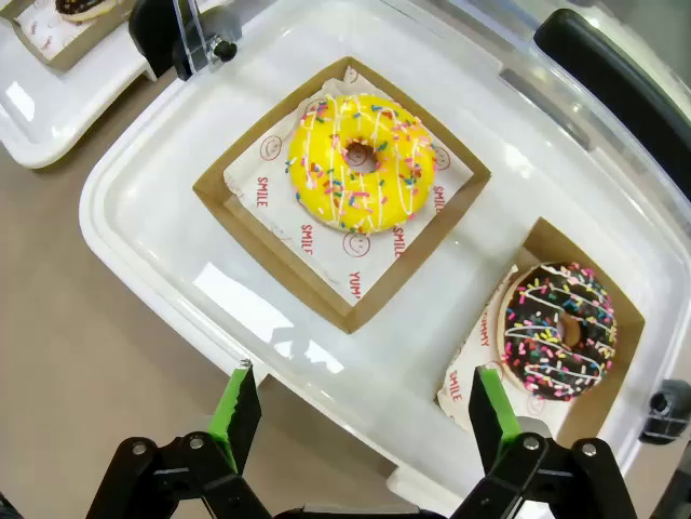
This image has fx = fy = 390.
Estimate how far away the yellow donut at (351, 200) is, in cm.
24.3
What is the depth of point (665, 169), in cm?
8.0
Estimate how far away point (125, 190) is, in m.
0.234
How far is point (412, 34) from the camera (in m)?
0.288
